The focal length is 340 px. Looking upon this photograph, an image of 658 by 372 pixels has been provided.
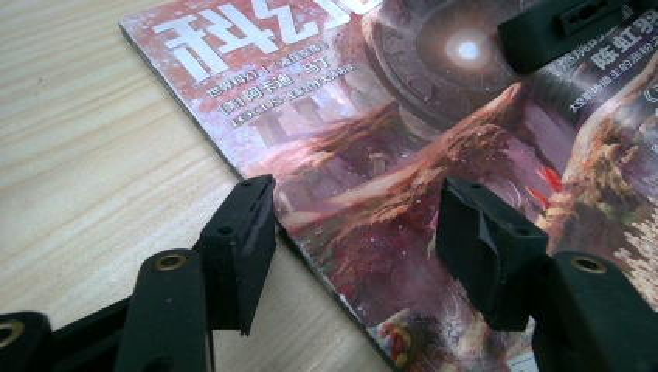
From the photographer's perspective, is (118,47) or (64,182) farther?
(118,47)

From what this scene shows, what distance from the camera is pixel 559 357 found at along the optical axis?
6.1 cm

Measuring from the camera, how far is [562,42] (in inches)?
5.51

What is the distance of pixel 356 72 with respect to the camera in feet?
0.469

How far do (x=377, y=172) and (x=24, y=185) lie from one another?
0.115 meters

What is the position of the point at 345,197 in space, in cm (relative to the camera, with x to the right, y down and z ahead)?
(0.5, 0.4, 11.2)

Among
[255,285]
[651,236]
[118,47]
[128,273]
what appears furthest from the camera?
[118,47]

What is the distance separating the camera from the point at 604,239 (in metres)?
0.116

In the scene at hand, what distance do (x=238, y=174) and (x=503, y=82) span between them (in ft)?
0.403

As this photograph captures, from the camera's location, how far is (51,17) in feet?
0.498

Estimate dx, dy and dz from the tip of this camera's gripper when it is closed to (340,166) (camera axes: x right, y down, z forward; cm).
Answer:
(-0.5, -1.4, 0.4)

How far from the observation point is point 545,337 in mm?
65

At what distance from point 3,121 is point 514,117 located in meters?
0.195

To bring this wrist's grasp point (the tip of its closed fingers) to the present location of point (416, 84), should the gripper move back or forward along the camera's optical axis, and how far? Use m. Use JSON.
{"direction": "forward", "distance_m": 0.030}

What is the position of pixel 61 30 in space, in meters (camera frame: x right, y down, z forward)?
(-0.119, -0.069, 0.148)

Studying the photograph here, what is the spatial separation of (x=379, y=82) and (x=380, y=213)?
0.064m

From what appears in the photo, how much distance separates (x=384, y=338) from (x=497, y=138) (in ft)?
0.268

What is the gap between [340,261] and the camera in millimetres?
101

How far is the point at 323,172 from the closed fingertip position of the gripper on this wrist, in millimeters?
17

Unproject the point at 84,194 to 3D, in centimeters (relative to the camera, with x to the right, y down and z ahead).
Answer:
(-7.8, 0.3, 10.7)

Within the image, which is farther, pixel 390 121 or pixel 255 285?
pixel 390 121

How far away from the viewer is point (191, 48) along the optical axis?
14.0 cm

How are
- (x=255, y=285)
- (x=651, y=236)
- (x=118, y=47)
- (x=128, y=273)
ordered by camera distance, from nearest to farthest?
(x=255, y=285) < (x=128, y=273) < (x=651, y=236) < (x=118, y=47)

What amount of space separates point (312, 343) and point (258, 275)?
29mm

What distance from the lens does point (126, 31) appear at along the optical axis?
0.469 feet

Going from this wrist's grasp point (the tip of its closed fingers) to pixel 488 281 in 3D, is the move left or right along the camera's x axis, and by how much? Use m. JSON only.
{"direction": "right", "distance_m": 0.025}
